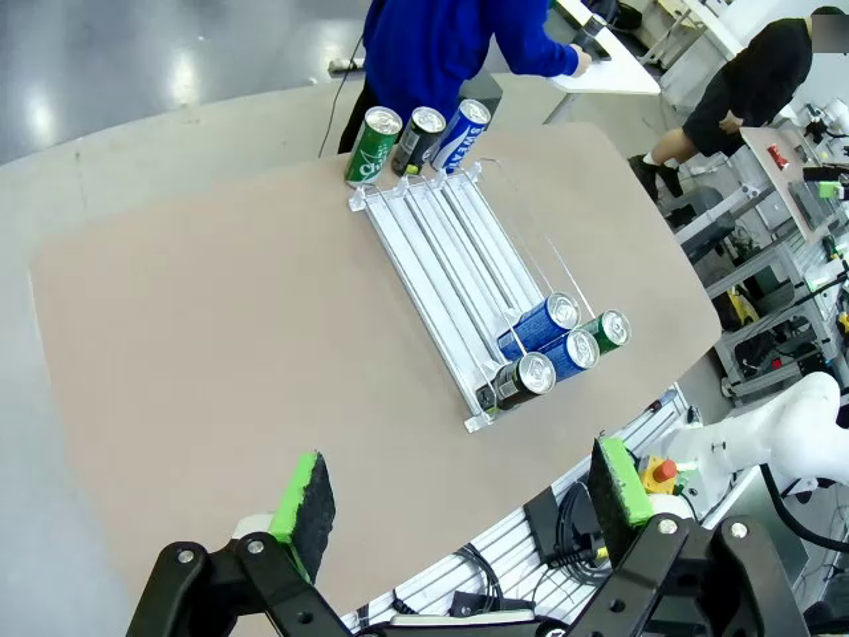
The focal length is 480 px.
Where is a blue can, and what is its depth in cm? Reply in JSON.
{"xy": [573, 354], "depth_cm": 57.0}
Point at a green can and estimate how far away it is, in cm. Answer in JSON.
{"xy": [381, 126], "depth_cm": 60.9}
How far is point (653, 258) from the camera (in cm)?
93.9
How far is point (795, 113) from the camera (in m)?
2.361
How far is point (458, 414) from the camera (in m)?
0.642
